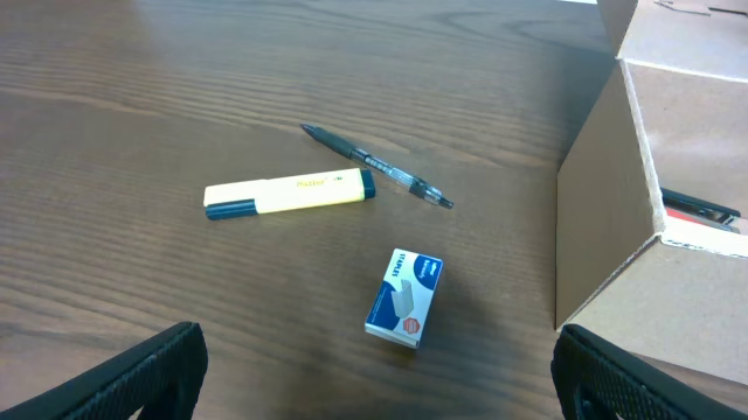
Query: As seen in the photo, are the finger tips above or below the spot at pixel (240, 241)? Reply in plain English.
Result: The finger tips appear below the spot at pixel (240, 241) in the photo.
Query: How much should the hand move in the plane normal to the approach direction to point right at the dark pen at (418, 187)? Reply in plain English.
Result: Shift 3 cm right and 4 cm down.
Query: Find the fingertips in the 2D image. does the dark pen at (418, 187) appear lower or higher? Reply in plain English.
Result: In the 2D image, the dark pen at (418, 187) appears higher than the fingertips.
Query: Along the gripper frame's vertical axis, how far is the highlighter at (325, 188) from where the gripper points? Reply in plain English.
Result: Go 3 cm down.
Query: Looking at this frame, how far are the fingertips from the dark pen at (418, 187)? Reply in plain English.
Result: 19 cm, roughly.
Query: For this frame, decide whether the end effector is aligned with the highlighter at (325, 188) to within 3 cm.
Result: no
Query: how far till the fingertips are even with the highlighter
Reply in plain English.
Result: About 18 cm, forward only.
